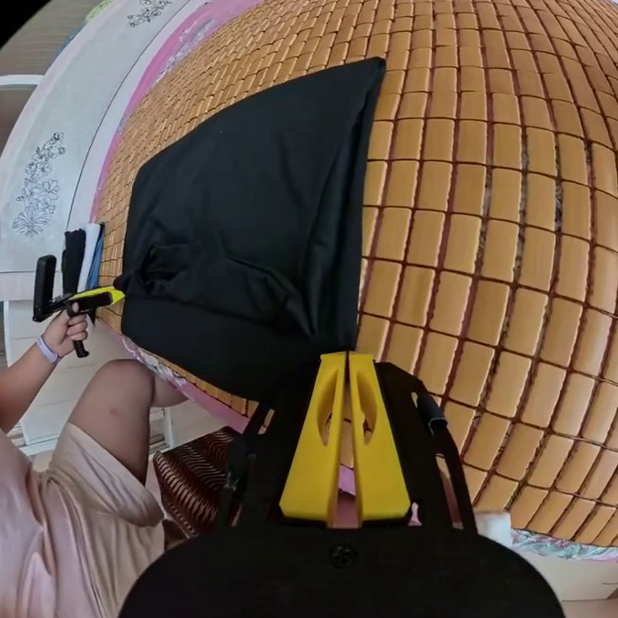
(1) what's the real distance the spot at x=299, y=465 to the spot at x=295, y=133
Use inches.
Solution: That's roughly 9.9 inches.
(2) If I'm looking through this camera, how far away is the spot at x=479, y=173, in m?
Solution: 0.134 meters from the camera.
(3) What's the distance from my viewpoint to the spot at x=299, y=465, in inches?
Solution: Around 2.5 inches.
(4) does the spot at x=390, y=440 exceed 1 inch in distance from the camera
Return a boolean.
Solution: true
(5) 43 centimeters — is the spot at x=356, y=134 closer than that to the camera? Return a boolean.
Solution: true
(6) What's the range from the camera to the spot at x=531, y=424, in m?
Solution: Around 0.103 meters.
